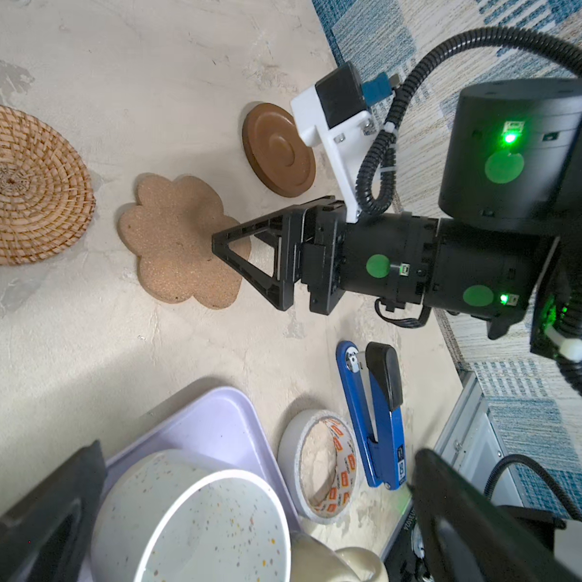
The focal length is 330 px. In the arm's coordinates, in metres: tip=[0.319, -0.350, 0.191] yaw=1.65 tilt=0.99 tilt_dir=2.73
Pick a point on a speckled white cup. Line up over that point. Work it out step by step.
Speckled white cup: pixel (192, 522)
Spot straight below the gripper: (105, 437)
Error right in the picture ≈ 0.067 m
Error up in the picture ≈ -0.055 m
Picture right, in the arm's axes = (cos(yaw), sin(yaw)) = (cos(1.65), sin(1.65)) = (-0.079, 0.997)
Picture up, in the arm's axes = (-sin(yaw), cos(yaw)) = (-0.997, -0.079)
Move = error right · picture right + error up · picture up = 0.067 · (-0.079, 0.997) + (-0.055) · (-0.997, -0.079) = (0.050, 0.071) m
Target = tip + move = (0.319, -0.350) + (0.050, 0.071) = (0.369, -0.279) m
Distance to move = √(0.050² + 0.071²) = 0.087 m
Lined up already (within 0.02 m)? 0.087 ≥ 0.02, so no
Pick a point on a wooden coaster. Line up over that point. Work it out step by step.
Wooden coaster: pixel (166, 227)
Spot straight below the gripper: (105, 437)
Error right in the picture ≈ 0.023 m
Error up in the picture ≈ 0.156 m
Picture right, in the arm's axes = (cos(yaw), sin(yaw)) = (cos(1.65), sin(1.65)) = (-0.079, 0.997)
Picture up, in the arm's axes = (-sin(yaw), cos(yaw)) = (-0.997, -0.079)
Move = error right · picture right + error up · picture up = 0.023 · (-0.079, 0.997) + 0.156 · (-0.997, -0.079) = (-0.157, 0.011) m
Target = tip + move = (0.319, -0.350) + (-0.157, 0.011) = (0.162, -0.339) m
Distance to move = √((-0.157)² + 0.011²) = 0.157 m
Lined up already (within 0.02 m)? 0.157 ≥ 0.02, so no
